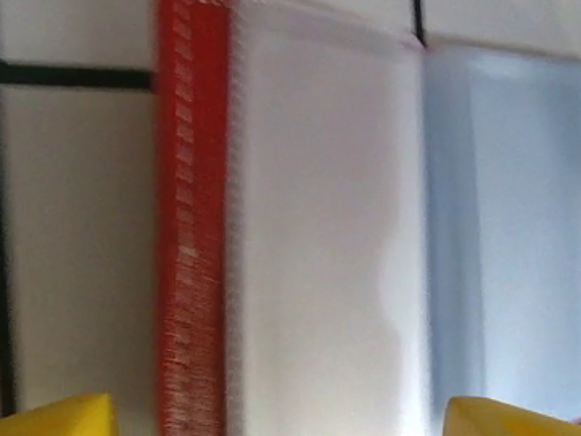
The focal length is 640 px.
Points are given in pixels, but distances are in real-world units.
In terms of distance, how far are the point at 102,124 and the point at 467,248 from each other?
0.281ft

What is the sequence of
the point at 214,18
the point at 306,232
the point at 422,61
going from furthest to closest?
1. the point at 422,61
2. the point at 306,232
3. the point at 214,18

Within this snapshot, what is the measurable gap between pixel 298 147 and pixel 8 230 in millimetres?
49

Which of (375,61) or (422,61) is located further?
(422,61)

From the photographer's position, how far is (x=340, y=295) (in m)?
0.118

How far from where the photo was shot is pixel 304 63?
0.106 m

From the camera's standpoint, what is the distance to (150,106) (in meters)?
0.114

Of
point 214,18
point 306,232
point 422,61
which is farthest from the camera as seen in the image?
point 422,61

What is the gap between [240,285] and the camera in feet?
0.325

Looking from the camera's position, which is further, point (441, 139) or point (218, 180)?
point (441, 139)

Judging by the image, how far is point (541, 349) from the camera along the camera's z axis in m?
0.164

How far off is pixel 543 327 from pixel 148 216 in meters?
0.107

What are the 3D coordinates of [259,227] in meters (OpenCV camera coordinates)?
(-0.005, 0.002, 0.102)

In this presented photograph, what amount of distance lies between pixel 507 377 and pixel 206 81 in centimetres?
10.8

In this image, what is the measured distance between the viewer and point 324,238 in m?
0.115

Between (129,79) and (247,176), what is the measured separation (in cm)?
3.1

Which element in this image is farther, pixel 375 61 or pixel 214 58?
pixel 375 61

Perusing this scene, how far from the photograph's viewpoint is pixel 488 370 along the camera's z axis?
0.498 feet

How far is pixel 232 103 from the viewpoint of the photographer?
0.095 m

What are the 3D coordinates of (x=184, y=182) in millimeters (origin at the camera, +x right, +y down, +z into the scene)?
(-15, -5, 90)

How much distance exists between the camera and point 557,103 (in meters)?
0.170

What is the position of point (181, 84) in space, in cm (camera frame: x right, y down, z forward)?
(-1.5, -1.9, 8.8)

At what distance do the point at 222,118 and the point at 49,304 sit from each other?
0.043 metres
